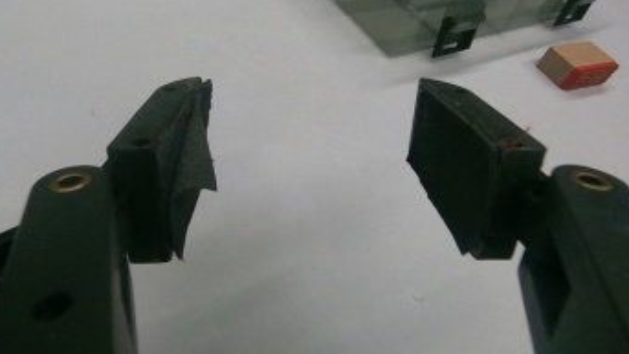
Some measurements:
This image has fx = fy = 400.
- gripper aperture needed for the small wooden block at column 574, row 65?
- 1.5 in
